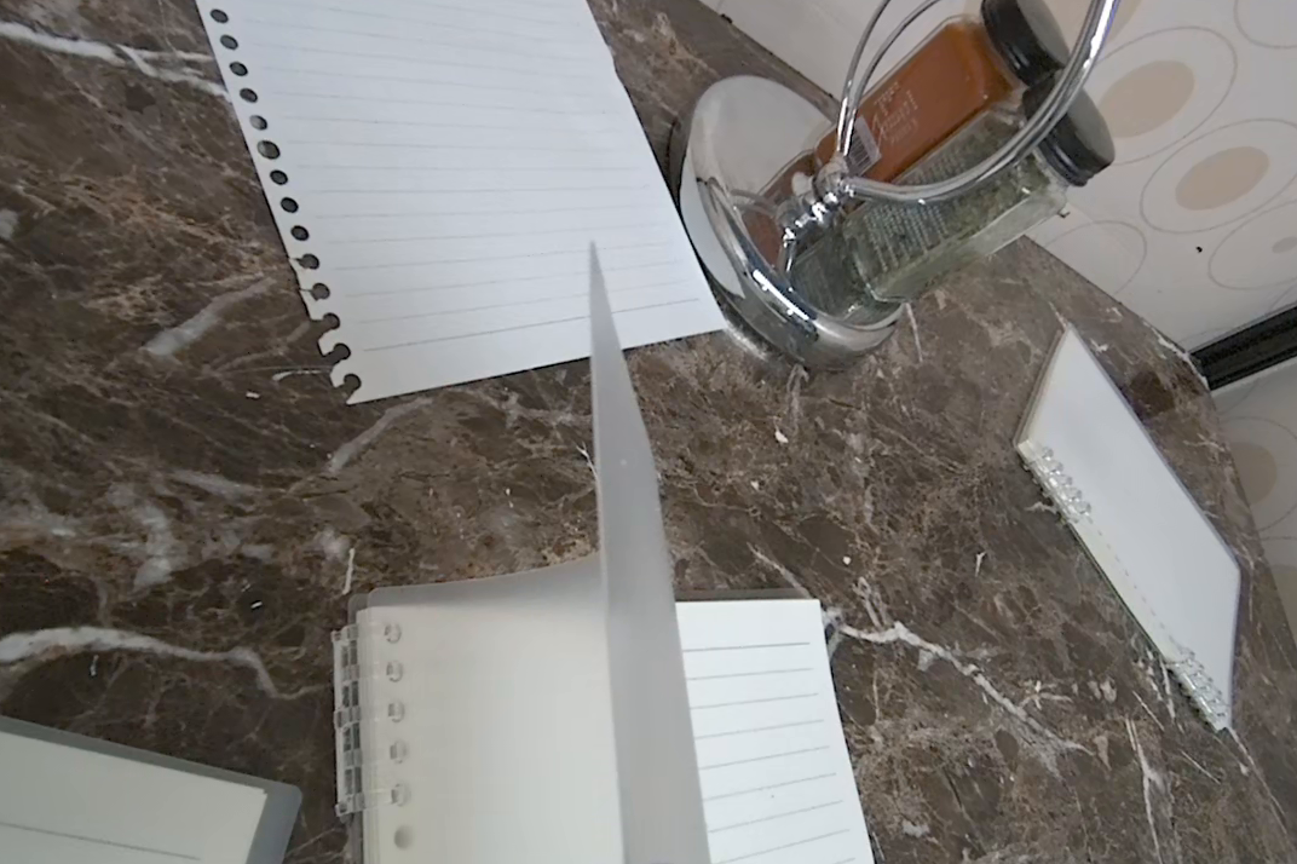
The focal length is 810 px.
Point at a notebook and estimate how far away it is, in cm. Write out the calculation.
Pixel: (1094, 460)
Opposite edges: (1039, 381), (1233, 658)
Span in the image = √((1233 − 1039)² + (658 − 381)²) = 338 px
True span ≈ 21.7 cm
Distance = focal length × true span ÷ span in the image = 810 × 21.7 ÷ 338 = 52.0 cm
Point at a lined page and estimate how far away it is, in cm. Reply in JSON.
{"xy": [416, 67], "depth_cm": 30.4}
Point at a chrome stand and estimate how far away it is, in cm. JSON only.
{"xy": [755, 121], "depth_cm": 39.2}
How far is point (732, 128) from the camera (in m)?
0.380
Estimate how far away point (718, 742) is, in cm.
27.2
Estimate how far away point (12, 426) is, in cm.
19.1
